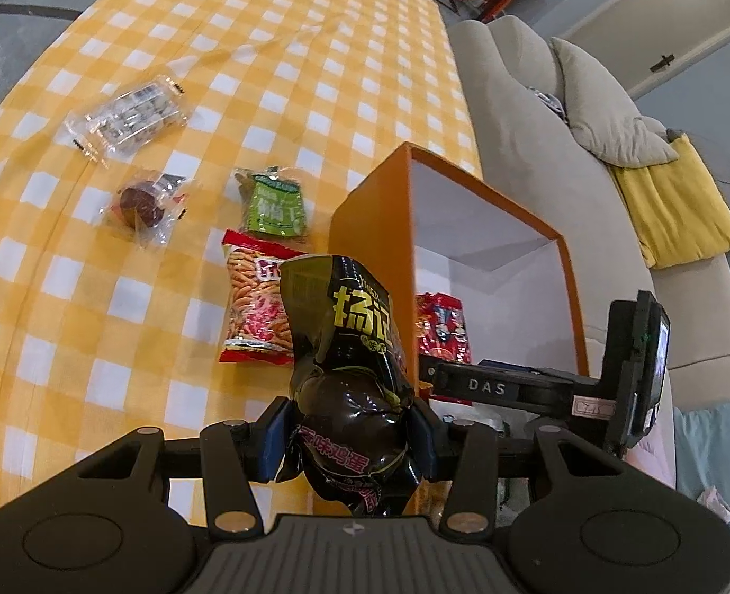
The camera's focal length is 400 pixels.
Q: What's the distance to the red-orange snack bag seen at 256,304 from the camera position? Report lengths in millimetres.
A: 251mm
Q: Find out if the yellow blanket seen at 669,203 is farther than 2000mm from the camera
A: no
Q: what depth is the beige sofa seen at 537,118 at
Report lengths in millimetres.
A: 815mm
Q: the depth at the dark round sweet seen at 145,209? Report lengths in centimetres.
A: 23.5cm
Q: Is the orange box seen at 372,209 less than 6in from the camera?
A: no
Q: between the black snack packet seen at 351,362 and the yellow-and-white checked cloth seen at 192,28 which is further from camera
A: the yellow-and-white checked cloth
